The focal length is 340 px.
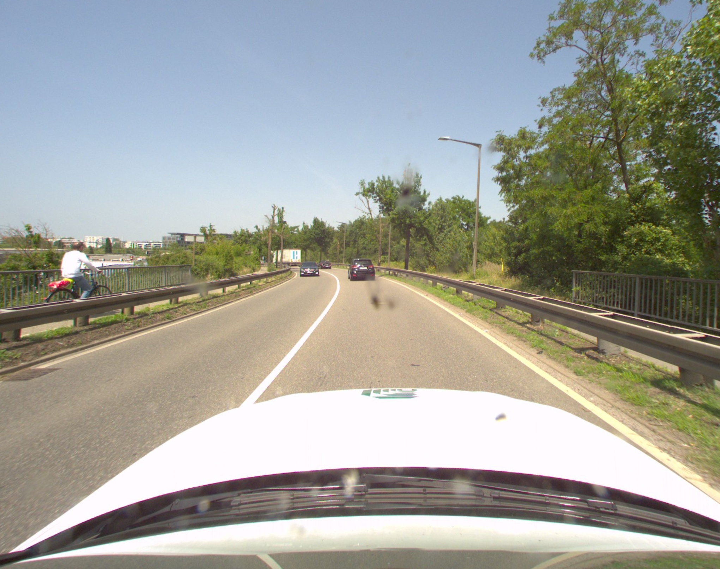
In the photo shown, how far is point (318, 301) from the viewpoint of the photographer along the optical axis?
1259cm

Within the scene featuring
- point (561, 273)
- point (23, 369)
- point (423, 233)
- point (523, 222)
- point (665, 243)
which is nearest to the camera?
point (23, 369)

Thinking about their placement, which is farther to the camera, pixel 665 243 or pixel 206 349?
pixel 665 243

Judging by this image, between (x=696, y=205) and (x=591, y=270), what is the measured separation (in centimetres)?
511

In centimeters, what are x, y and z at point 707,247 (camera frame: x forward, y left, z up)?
(626, -689, 71)

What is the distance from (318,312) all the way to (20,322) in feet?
19.7

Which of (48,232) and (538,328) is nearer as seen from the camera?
(538,328)

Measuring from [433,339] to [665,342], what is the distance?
11.7ft

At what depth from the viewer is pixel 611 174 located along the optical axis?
37.8ft

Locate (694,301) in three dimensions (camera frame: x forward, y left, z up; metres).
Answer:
(6.01, -6.27, -0.33)

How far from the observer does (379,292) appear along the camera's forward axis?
1535 cm

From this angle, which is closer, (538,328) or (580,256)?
(538,328)

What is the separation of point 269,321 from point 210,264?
1395 centimetres

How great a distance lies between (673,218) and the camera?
6602mm

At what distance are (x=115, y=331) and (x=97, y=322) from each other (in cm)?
76

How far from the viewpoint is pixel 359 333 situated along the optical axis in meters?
7.10

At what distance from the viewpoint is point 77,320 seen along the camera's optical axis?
24.2 feet

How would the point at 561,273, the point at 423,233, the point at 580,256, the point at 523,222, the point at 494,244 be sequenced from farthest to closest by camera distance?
the point at 494,244 → the point at 423,233 → the point at 523,222 → the point at 561,273 → the point at 580,256

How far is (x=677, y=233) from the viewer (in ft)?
22.0

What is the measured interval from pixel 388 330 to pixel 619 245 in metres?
7.80

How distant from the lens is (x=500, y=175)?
455 inches

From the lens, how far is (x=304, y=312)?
10213 mm

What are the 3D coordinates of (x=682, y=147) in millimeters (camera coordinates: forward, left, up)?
(5879, -6104, 2555)
